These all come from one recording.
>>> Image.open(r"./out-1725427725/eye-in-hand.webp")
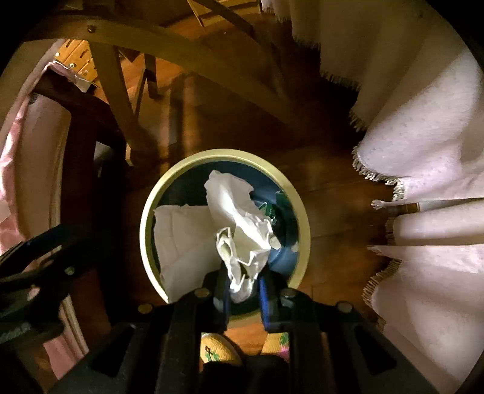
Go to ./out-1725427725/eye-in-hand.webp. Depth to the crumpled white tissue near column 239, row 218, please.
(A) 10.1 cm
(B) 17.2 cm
(A) 10.1 cm
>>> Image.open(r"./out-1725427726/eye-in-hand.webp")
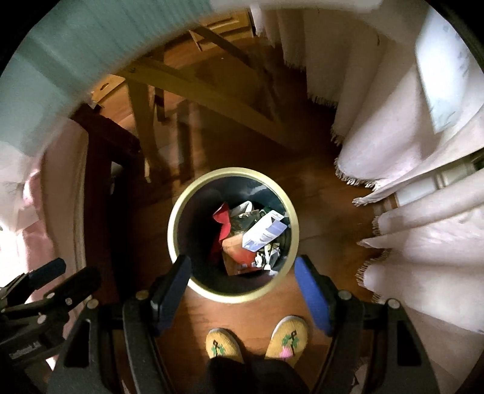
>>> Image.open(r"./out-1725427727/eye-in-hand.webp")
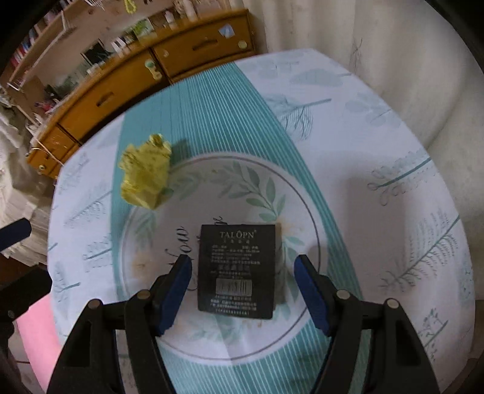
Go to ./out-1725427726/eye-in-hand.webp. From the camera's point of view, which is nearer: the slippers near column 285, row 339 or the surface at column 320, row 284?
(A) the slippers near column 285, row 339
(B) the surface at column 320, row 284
(B) the surface at column 320, row 284
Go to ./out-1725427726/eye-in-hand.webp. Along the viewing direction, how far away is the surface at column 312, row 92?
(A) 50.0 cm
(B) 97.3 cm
(A) 50.0 cm
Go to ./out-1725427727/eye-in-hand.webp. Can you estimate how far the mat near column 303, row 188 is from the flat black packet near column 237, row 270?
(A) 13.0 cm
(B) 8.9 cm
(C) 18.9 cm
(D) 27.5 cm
(B) 8.9 cm
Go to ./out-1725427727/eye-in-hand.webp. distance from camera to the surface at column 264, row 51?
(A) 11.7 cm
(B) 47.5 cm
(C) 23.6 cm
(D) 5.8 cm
(B) 47.5 cm
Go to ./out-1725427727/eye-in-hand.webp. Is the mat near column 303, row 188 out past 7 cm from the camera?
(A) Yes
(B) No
(A) Yes
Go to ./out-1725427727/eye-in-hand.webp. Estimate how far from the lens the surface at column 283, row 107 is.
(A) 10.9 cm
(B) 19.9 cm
(B) 19.9 cm
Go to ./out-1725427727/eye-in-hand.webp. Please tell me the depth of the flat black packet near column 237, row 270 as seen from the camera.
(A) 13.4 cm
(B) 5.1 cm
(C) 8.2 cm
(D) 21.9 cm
(A) 13.4 cm
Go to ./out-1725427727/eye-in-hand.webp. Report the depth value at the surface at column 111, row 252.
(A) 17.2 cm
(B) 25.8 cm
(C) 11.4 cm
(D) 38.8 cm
(A) 17.2 cm
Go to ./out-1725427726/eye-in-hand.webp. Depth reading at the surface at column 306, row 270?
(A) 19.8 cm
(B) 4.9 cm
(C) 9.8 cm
(C) 9.8 cm
